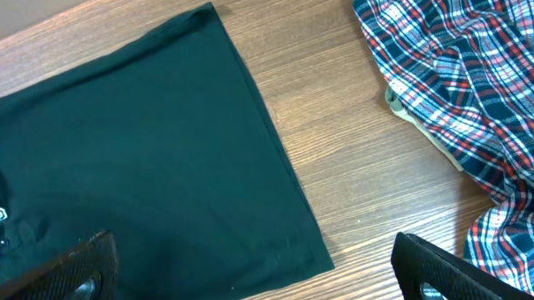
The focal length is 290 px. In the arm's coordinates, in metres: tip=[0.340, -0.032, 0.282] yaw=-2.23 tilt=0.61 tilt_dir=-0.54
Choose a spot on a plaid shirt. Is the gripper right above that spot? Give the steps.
Plaid shirt: pixel (455, 33)
Spot straight below the gripper: (282, 205)
Error right in the picture ≈ 0.225 m
Error up in the picture ≈ 0.216 m
Picture right, in the arm's axes = (cos(yaw), sin(yaw)) = (cos(-2.23), sin(-2.23)) = (-0.612, -0.790)
Picture up, in the arm's axes = (-sin(yaw), cos(yaw)) = (0.790, -0.612)
Move = error right × picture right + error up × picture up = 0.225 × (-0.612, -0.790) + 0.216 × (0.790, -0.612) = (0.033, -0.310) m
Goal = tip + move = (0.340, -0.032) + (0.033, -0.310) = (0.373, -0.342) m
Distance to move = √(0.033² + (-0.310)²) = 0.312 m
Lined up (within 0.02 m)? 0.312 ≥ 0.02, so no
